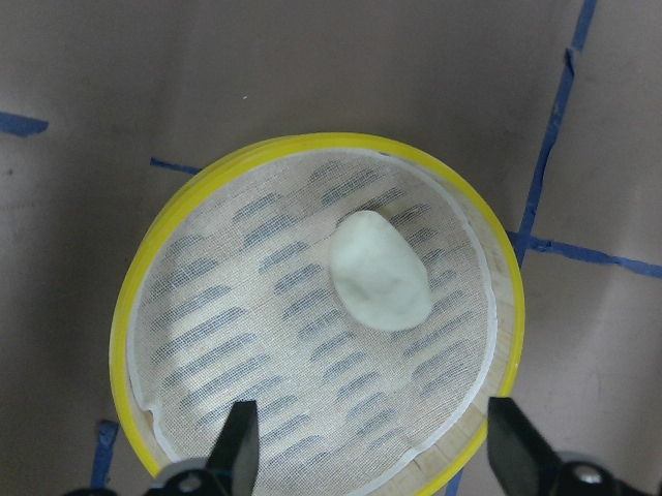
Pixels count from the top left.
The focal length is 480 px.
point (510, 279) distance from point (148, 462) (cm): 21
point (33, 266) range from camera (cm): 26
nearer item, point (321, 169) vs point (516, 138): point (321, 169)
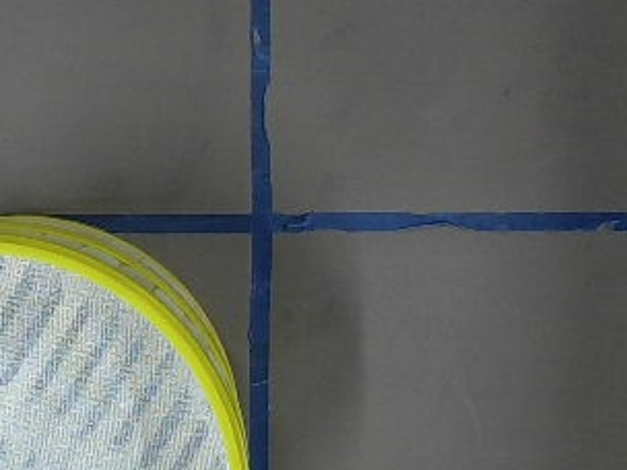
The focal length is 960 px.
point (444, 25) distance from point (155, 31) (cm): 14
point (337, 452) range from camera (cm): 51
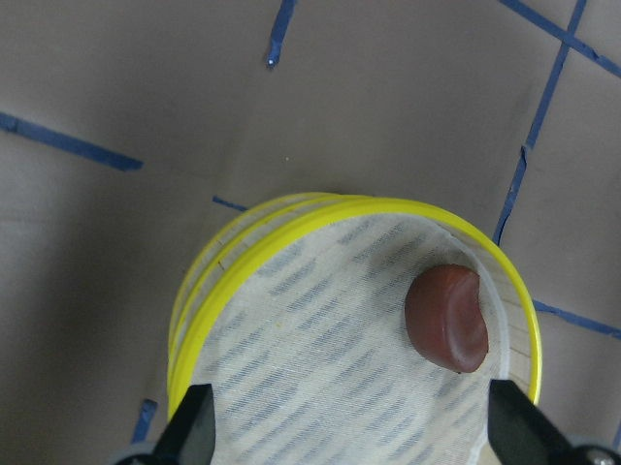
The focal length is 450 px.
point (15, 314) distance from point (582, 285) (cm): 49
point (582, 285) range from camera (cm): 45
